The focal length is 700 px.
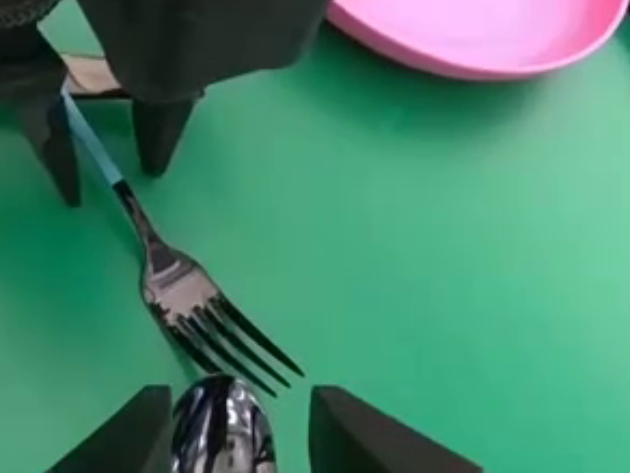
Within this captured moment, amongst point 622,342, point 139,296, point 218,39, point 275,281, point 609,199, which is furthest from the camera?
point 609,199

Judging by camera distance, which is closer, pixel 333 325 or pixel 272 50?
pixel 272 50

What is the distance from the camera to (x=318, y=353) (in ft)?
0.840

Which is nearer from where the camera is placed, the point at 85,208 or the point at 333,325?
the point at 85,208

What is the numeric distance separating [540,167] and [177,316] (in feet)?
0.613

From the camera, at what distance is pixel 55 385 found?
0.212m

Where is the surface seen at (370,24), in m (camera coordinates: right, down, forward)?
(0.020, -0.084, 0.298)

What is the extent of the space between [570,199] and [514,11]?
9.7 centimetres

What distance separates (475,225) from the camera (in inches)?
12.22

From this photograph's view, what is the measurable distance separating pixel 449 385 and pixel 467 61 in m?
0.132

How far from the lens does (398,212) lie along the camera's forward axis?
0.297 meters

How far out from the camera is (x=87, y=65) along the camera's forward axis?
257 mm

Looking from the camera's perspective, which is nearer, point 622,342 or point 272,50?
point 272,50

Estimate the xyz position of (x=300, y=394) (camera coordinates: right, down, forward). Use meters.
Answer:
(-0.005, 0.055, 0.246)

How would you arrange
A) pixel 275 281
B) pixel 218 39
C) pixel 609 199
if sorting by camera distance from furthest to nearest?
pixel 609 199 → pixel 275 281 → pixel 218 39

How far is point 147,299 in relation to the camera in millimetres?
236

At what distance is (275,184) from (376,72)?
81 mm

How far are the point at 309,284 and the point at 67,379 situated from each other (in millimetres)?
97

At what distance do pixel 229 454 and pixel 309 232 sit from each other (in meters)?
0.097

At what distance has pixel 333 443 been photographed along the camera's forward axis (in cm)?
9.2

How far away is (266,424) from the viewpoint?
22.4cm

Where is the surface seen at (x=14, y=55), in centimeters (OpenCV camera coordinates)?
(-8.0, -4.9, 17.9)

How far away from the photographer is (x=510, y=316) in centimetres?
29.8
